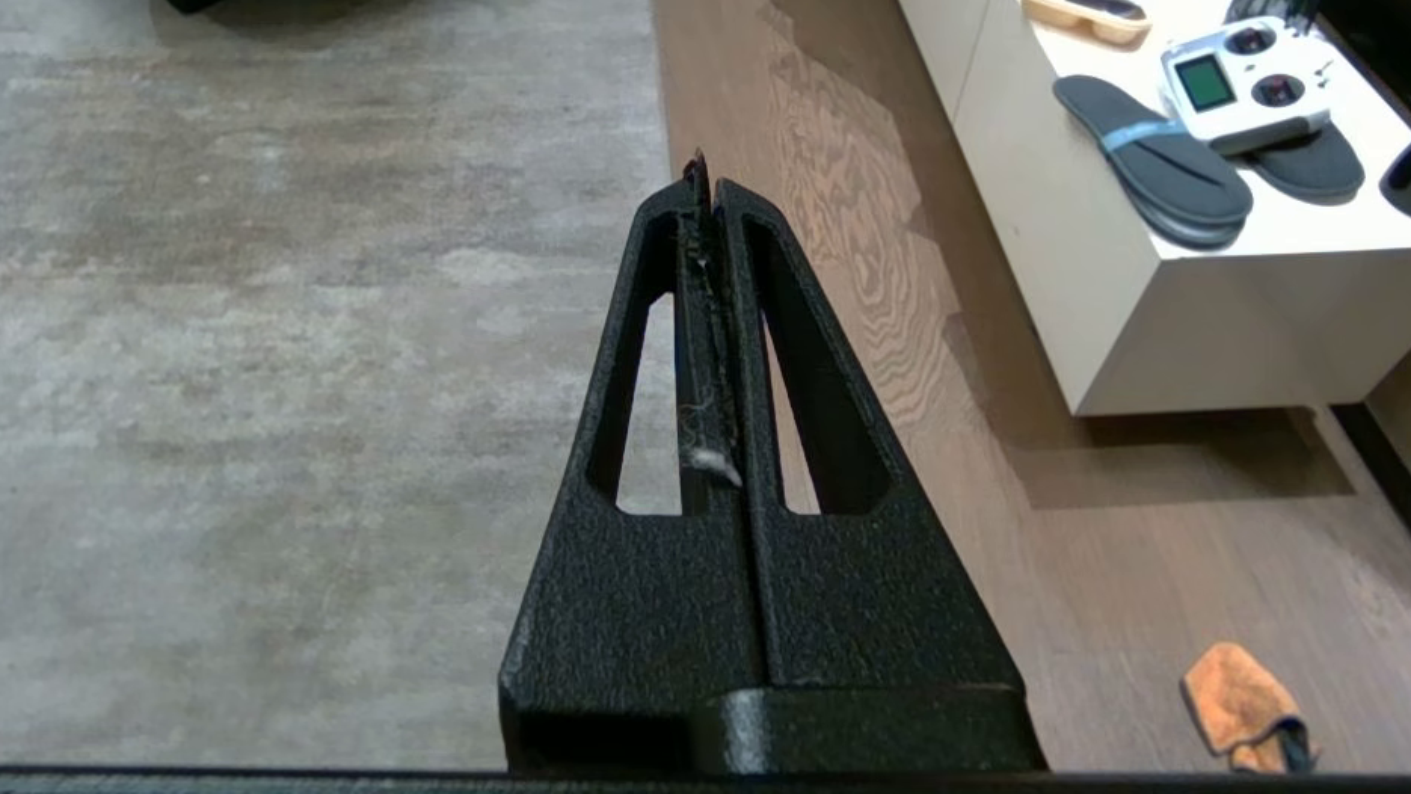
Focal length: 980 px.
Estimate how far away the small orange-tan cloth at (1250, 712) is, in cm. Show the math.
Real size ~ 10.2 cm
Edge pixels: (1201, 737), (1291, 692)
Size in pixels = sqrt((1291 - 1201)**2 + (737 - 692)**2) = 101 px
Distance from the camera = focal length * real size / size in pixels = 980 * 10.2 / 101 = 99.0 cm
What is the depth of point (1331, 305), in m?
1.072
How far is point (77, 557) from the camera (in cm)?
120.2
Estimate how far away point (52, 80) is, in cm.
184.2
